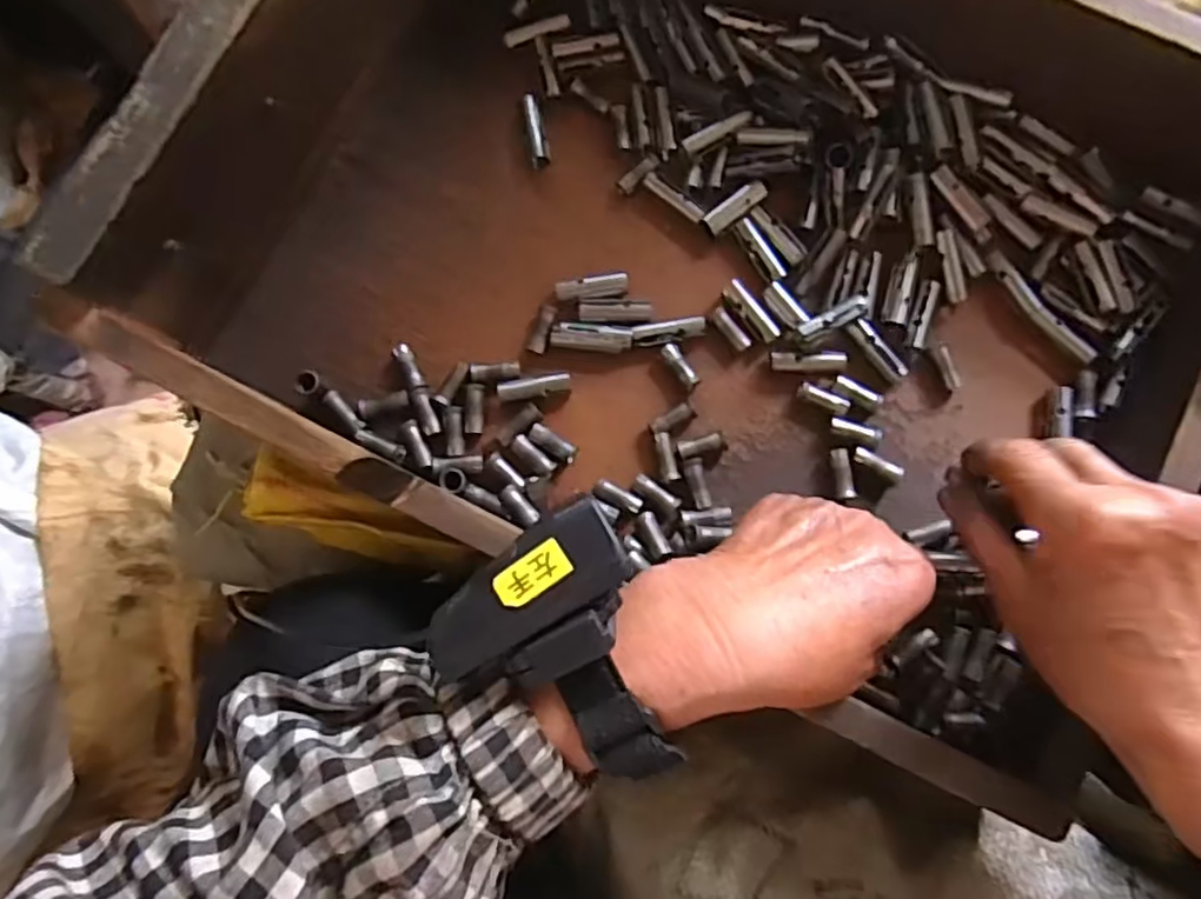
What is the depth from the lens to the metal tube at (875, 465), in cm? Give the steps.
Edges: (853, 451), (902, 478)
Physical size parallel to the image plane: about 2.7 cm
Size in pixels = sqrt((902 - 853)^2 + (478 - 451)^2) = 56 px
Focal length: about 750 px
Distance from the camera = focal length * physical size / size in pixels = 750 * 2.7 / 56 = 36.2 cm
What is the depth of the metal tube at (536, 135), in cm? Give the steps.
Edges: (527, 93), (543, 167)
Physical size parallel to the image plane: about 4.1 cm
Size in pixels = sqrt((543 - 527)^2 + (167 - 93)^2) = 76 px
Distance from the camera = focal length * physical size / size in pixels = 750 * 4.1 / 76 = 40.5 cm
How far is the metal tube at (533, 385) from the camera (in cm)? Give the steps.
Edges: (496, 395), (571, 380)
Physical size parallel to the image plane: about 3.8 cm
Size in pixels = sqrt((571 - 496)^2 + (395 - 380)^2) = 76 px
Distance from the camera = focal length * physical size / size in pixels = 750 * 3.8 / 76 = 37.5 cm
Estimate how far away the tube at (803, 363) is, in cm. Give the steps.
Edges: (768, 363), (847, 362)
Physical size parallel to the image plane: about 4.0 cm
Size in pixels = sqrt((847 - 768)^2 + (363 - 362)^2) = 79 px
Distance from the camera = focal length * physical size / size in pixels = 750 * 4.0 / 79 = 38.0 cm
